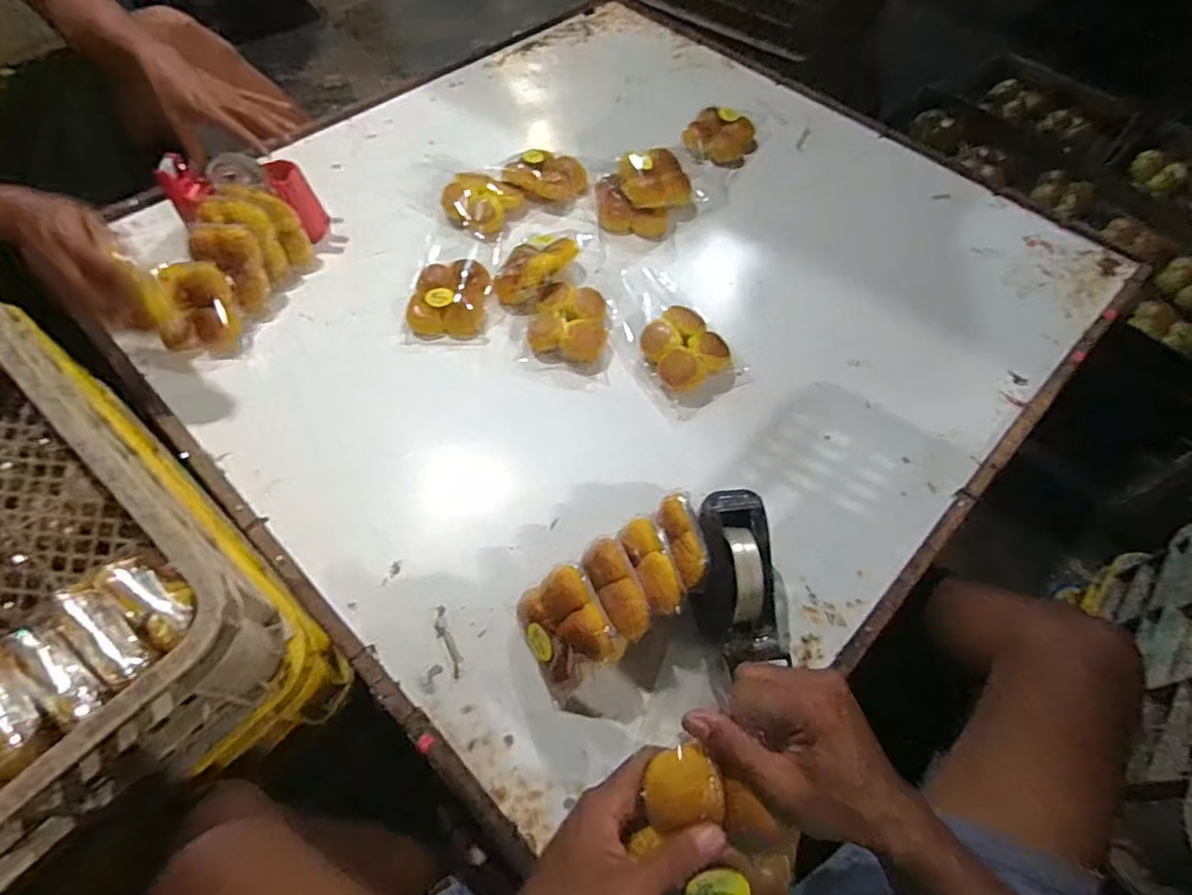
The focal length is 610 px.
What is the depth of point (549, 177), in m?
1.00
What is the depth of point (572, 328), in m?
0.84
